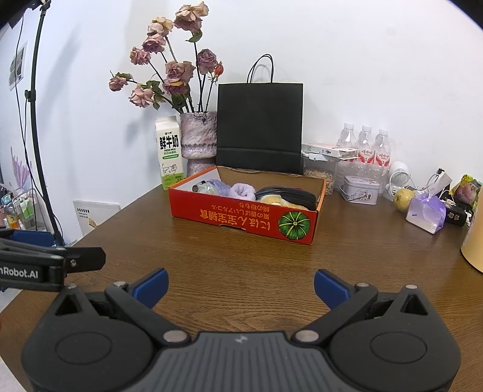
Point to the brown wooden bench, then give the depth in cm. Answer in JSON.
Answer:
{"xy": [242, 256], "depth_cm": 37.5}

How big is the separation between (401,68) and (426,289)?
2.264 ft

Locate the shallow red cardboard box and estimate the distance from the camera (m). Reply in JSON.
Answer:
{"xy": [242, 219], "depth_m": 0.435}

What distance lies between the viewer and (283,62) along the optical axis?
1.923ft

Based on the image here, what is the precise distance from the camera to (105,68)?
69.3 centimetres

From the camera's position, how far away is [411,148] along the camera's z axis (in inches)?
23.20

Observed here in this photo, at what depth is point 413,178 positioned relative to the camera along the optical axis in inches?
24.71

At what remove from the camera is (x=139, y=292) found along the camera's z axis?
0.092 m

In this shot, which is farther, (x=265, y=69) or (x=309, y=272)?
(x=265, y=69)

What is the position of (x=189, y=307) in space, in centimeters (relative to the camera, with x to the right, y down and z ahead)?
(-6.7, 11.7, 27.0)

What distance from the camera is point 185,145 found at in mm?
652

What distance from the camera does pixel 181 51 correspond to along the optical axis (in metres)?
0.626

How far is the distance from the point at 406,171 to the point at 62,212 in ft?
5.948

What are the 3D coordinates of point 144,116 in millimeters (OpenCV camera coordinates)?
(-387, -401, 767)

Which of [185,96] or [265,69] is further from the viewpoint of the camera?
[265,69]

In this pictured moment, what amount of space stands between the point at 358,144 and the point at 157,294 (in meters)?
0.714

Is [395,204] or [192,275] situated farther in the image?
[395,204]

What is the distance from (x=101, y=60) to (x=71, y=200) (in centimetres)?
81.7

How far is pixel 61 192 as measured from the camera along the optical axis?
3.497 ft
